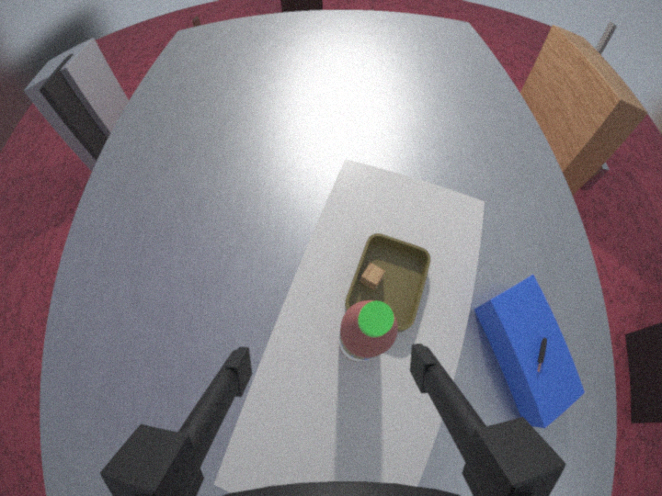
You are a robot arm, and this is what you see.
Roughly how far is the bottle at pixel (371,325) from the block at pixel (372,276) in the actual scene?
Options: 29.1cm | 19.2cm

19.2cm

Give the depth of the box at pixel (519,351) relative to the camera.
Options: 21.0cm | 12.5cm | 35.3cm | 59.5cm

35.3cm

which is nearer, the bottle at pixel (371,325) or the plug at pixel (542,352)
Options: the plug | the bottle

the bottle

